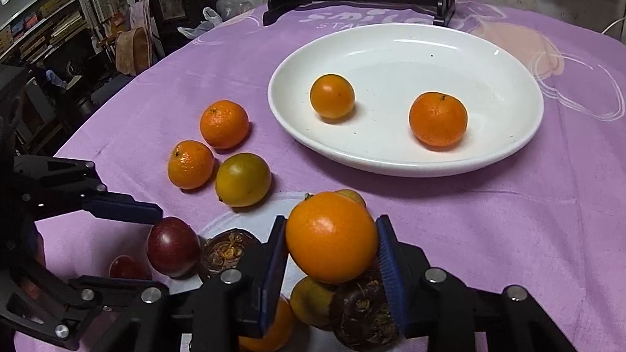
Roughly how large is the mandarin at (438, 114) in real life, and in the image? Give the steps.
Actual span ≈ 3.9 cm
Endpoints: (438, 92), (438, 147)
Span in pixels = 147 − 92 = 55 px
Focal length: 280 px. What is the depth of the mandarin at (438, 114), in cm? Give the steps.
Distance from the camera = focal length × actual span ÷ span in pixels = 280 × 3.9 ÷ 55 = 19.9 cm
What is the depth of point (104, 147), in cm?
28.3
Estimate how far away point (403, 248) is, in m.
0.095
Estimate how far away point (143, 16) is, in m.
1.385
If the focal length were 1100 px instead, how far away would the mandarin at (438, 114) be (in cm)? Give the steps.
Distance from the camera = focal length × actual span ÷ span in pixels = 1100 × 3.9 ÷ 55 = 78.0 cm
